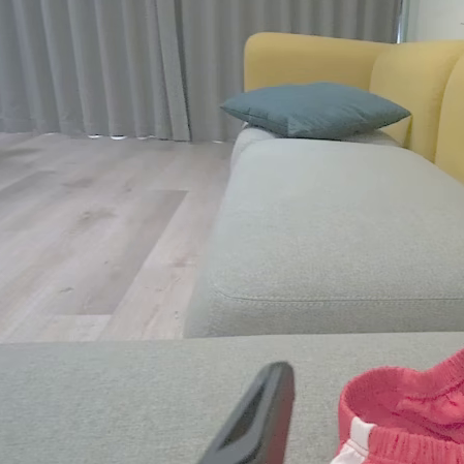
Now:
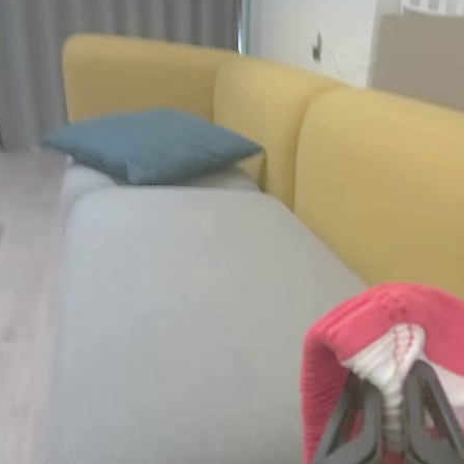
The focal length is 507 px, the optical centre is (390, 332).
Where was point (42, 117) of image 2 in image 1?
[225, 114]
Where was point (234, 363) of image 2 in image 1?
[358, 230]
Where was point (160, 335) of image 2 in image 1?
[297, 211]
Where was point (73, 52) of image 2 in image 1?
[253, 47]
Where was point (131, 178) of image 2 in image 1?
[290, 131]
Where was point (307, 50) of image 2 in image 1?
[460, 29]
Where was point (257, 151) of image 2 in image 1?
[404, 116]
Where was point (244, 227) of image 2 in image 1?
[384, 163]
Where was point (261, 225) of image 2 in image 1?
[401, 164]
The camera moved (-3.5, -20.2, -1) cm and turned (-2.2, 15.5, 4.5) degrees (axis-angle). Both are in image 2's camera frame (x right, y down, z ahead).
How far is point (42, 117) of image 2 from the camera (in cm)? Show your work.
In image 1: (225, 114)
Lens distortion: too large to triangulate
Depth ≈ 290.9 cm
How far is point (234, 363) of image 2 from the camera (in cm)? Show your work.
In image 1: (358, 230)
Lens distortion: small
With the camera's turn undone = (358, 230) rotated by (2.2, -15.5, -4.5) degrees = (204, 212)
Parallax in y = 212 − 363 = -151 px
Pixels from centre = 212 − 332 = -120 px
Depth = (focal length × move down − pixels from centre × move ahead) / parallax = (507 × (-20.2) − (-120) × (-1)) / (-151) = (-10241.4 − 120) / (-151) = -10361.4 / (-151) = 68.6 cm
